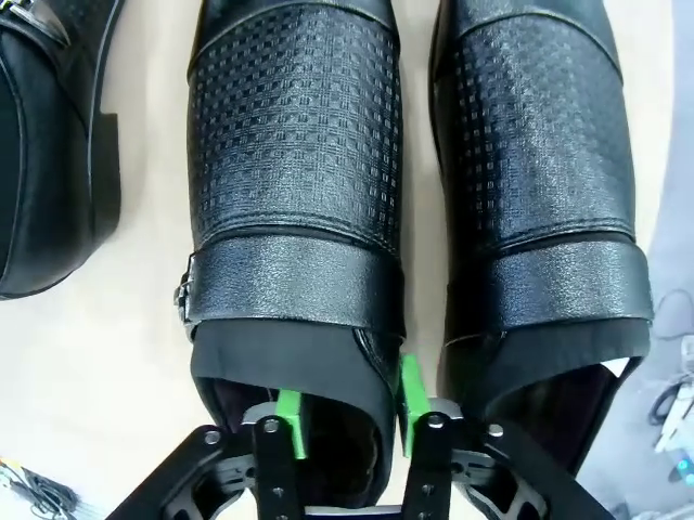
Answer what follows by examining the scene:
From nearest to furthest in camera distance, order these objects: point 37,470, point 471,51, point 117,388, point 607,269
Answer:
point 607,269 < point 471,51 < point 117,388 < point 37,470

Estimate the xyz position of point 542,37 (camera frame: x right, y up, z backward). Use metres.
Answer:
(0.067, 0.079, -0.107)

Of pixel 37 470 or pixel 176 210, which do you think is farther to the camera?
pixel 37 470

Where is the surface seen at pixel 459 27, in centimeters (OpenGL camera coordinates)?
(4.0, 8.5, -11.8)

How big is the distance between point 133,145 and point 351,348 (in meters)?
0.152

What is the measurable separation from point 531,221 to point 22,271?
0.187 metres

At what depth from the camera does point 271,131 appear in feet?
0.355

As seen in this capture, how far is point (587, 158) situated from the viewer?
10.5 centimetres

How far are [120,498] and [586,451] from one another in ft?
1.382

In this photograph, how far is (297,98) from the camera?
0.108m

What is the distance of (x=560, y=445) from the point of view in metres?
0.151

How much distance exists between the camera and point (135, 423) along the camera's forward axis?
0.842ft

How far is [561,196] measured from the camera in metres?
0.105

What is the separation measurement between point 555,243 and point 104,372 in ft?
0.916

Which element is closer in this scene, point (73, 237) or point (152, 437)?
point (73, 237)

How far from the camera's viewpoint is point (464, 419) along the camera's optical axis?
0.104 meters

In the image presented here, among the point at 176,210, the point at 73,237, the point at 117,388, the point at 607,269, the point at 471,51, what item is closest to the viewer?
the point at 607,269

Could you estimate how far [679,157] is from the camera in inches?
37.27

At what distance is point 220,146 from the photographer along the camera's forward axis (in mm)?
114

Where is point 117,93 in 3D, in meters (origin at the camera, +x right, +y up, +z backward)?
(-0.114, 0.088, -0.160)

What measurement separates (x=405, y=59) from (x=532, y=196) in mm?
87

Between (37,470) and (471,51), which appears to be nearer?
(471,51)

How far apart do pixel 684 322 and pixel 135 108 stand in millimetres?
1853
